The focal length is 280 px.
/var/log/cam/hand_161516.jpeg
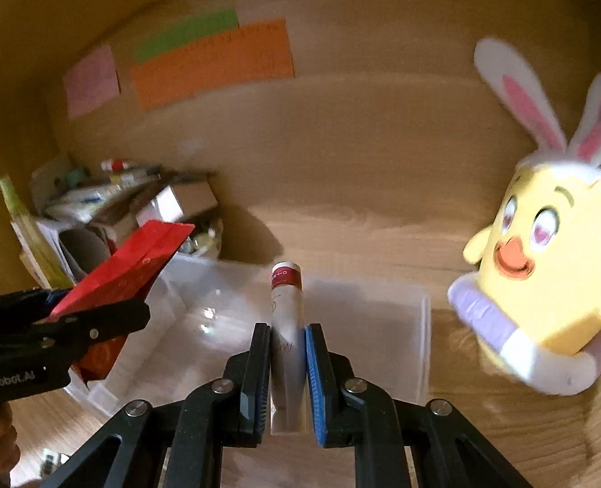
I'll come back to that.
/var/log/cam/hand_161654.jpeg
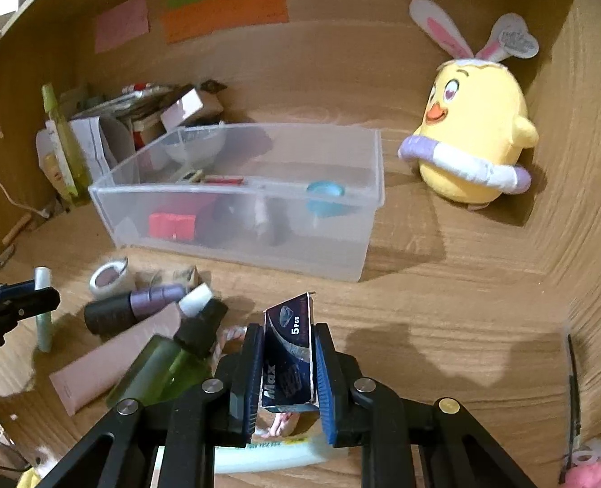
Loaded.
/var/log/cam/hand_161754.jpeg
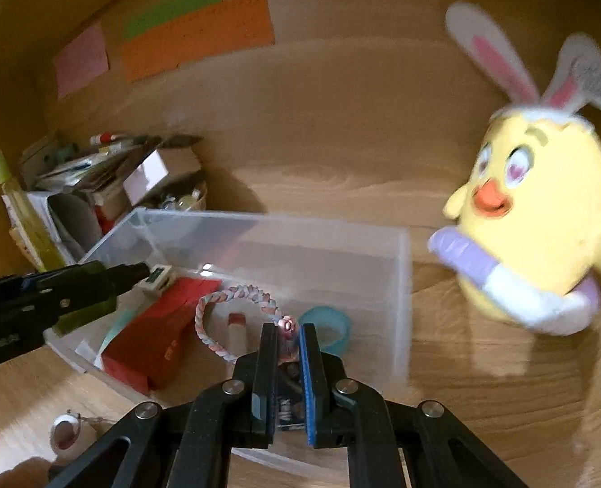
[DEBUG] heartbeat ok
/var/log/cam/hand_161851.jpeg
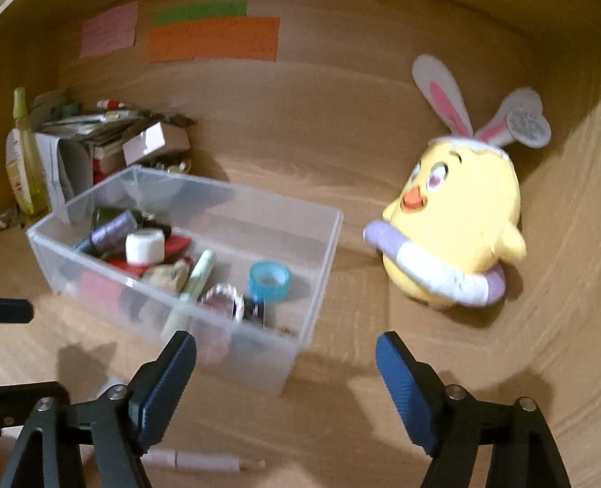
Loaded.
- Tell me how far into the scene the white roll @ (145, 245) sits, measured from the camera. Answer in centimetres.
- 22.2 centimeters
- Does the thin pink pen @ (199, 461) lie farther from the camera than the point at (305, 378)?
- no
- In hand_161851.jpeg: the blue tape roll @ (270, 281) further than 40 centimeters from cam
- no
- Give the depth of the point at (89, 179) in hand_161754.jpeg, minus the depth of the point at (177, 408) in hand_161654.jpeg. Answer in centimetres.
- 18.1 centimeters
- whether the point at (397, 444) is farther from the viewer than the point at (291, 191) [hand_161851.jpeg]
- no
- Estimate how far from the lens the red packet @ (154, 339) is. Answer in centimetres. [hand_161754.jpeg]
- 18.5 centimeters
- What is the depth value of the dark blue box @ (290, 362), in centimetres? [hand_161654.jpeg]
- 9.9 centimeters
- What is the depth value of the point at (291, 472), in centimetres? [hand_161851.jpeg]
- 12.9 centimeters
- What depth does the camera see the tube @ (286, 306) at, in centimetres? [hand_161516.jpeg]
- 12.4 centimeters
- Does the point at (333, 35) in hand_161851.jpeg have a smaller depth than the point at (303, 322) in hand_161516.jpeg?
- no
